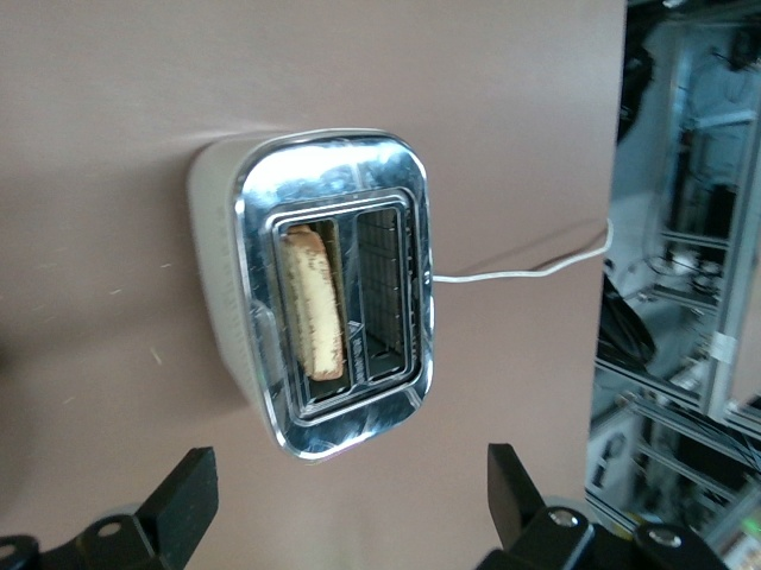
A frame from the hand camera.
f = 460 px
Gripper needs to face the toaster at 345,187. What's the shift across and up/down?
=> 1.3 cm to the left, then 10.9 cm up.
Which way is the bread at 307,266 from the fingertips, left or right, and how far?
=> 3.8 cm to the left.
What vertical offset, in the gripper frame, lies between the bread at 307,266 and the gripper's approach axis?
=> 5.7 cm up.
